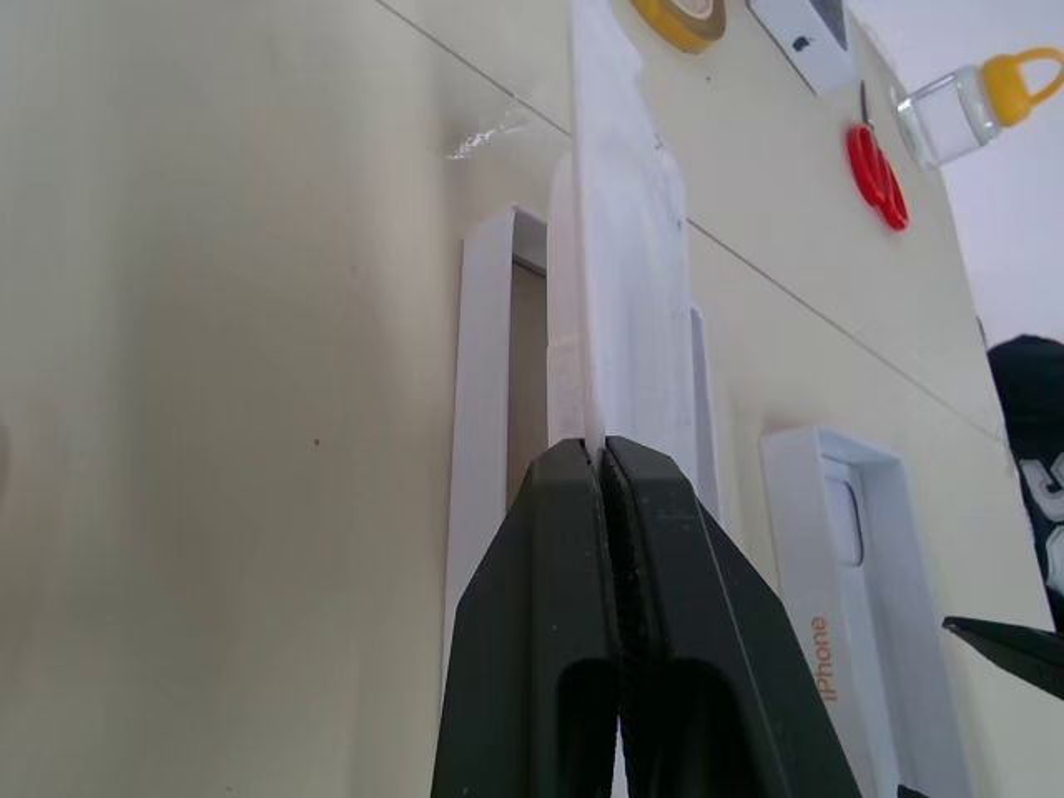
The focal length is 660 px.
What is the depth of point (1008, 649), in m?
0.216
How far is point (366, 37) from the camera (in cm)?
19.3
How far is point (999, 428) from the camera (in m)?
0.652
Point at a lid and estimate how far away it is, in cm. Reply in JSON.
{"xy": [1014, 100], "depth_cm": 58.7}
